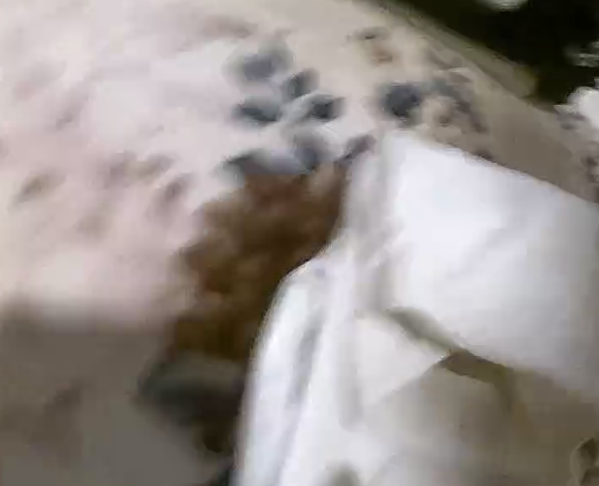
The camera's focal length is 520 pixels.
Input: Pixel (57,388) vs pixel (156,118): is the first one farther from the camera?
Output: No.
Input: How far from the camera would you say pixel (322,2) is?
Output: Roughly 0.318 meters.
Input: Where along the depth axis is pixel (347,337), counting from the camera?
Output: Roughly 0.207 meters.
Input: I need to know which is nearer the camera, pixel (489,378) or pixel (327,397).
Output: Pixel (327,397).
Input: How far would I have to move to get from pixel (57,388) to pixel (327,397) in a straight line?
Output: Roughly 0.102 meters.
